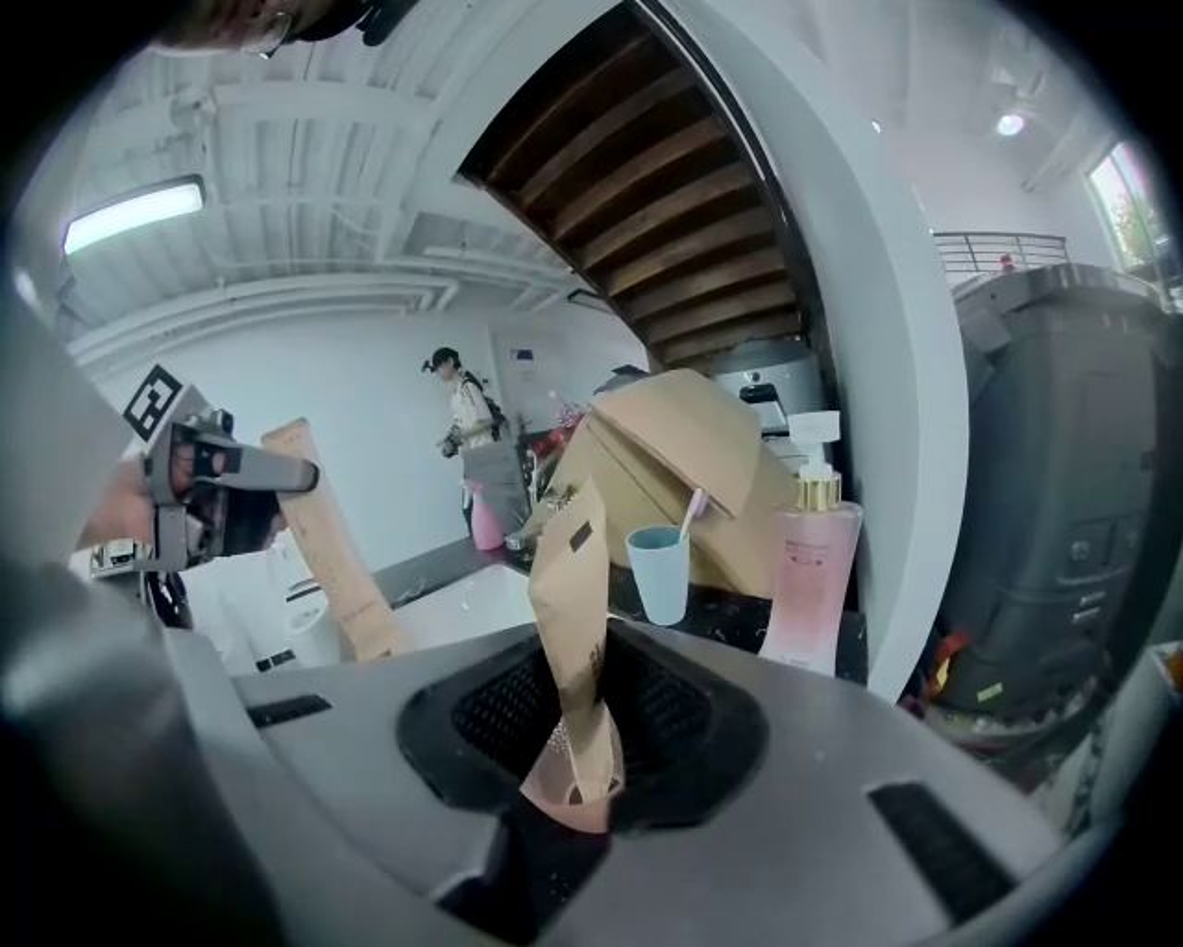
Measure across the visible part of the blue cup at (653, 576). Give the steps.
True span ≈ 6.5 cm
Opposite edges: (634, 576), (686, 576)
Span in pixels = 686 − 634 = 52 px
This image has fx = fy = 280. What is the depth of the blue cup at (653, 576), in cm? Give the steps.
Depth = focal length × true span ÷ span in pixels = 280 × 6.5 ÷ 52 = 35.0 cm
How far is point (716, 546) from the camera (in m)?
0.397
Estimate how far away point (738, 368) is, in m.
1.165
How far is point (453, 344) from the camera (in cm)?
236.0
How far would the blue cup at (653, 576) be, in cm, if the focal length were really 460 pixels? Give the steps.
Depth = focal length × true span ÷ span in pixels = 460 × 6.5 ÷ 52 = 57.5 cm
